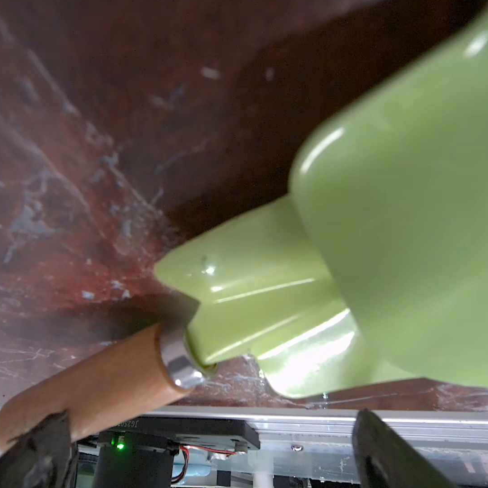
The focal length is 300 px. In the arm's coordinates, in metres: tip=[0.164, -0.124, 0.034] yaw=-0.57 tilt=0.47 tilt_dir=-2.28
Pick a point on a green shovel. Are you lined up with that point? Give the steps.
Green shovel: pixel (247, 310)
Going straight down, the gripper lands at: (215, 342)
Gap right in the picture ≈ 0.008 m
Gap up in the picture ≈ 0.037 m
Picture right, in the arm's axes = (cos(yaw), sin(yaw)) = (cos(-0.57), sin(-0.57)) = (0.842, -0.540)
Picture up, in the arm's axes = (-sin(yaw), cos(yaw)) = (0.540, 0.842)
Move = gap right * picture right + gap up * picture up = 0.008 * (0.842, -0.540) + 0.037 * (0.540, 0.842) = (0.027, 0.027) m
Goal = tip + move = (0.164, -0.124) + (0.027, 0.027) = (0.191, -0.097) m
Distance to move = sqrt(0.027^2 + 0.027^2) = 0.038 m
Lined up (within 0.02 m)? 0.038 >= 0.02, so no
